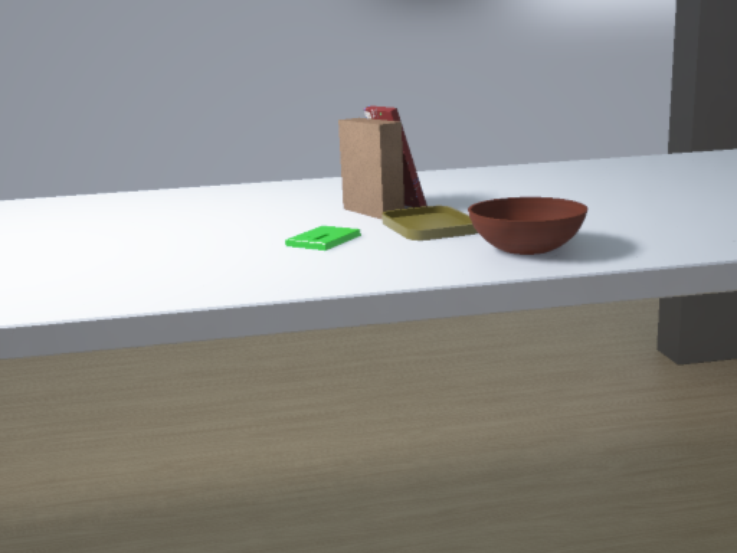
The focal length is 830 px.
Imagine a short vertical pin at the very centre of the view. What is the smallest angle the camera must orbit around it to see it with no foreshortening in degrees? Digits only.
16
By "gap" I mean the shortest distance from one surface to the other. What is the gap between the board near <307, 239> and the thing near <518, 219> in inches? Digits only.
5.2
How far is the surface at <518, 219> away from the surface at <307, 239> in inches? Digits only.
8.8
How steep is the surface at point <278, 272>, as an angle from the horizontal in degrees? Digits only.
0
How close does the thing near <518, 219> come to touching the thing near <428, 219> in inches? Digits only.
1.2
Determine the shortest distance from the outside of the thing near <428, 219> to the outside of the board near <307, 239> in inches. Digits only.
1.6
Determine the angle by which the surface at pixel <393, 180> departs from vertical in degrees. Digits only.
0
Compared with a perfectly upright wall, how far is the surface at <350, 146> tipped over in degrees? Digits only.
0
